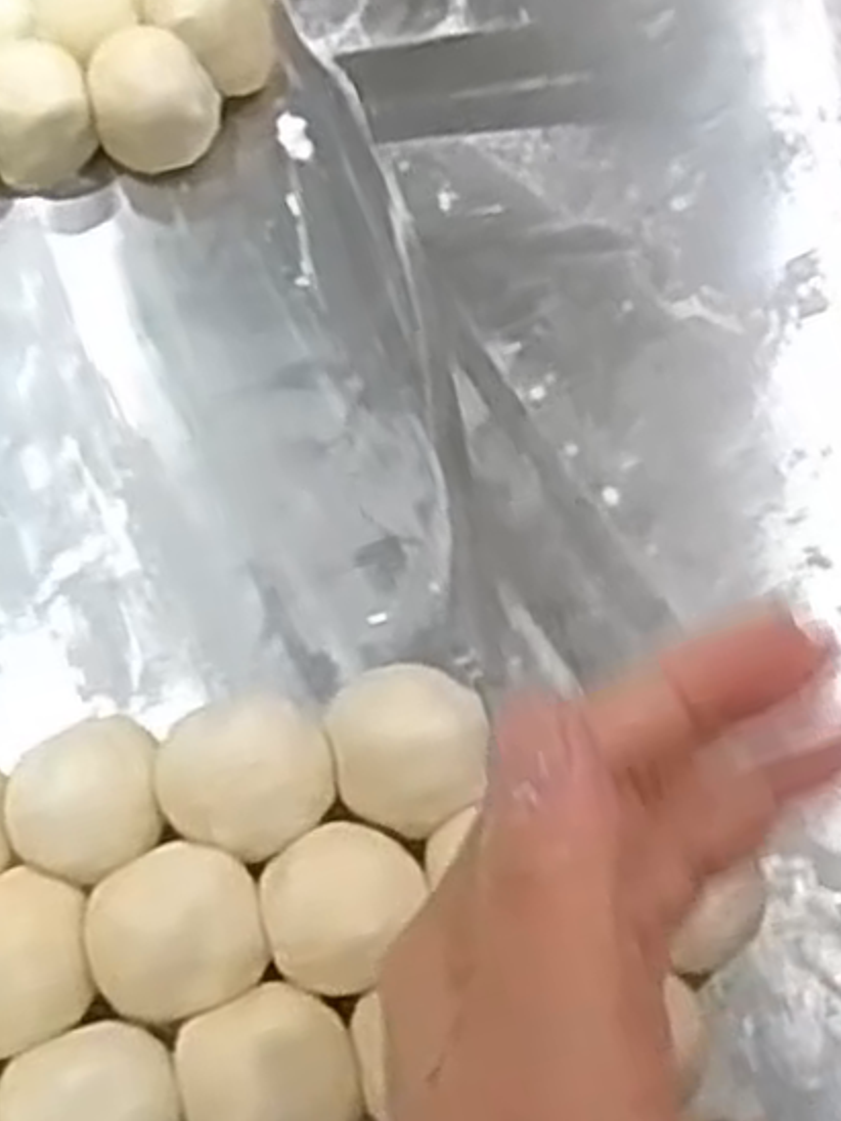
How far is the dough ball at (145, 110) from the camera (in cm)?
52.2
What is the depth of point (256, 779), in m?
0.391
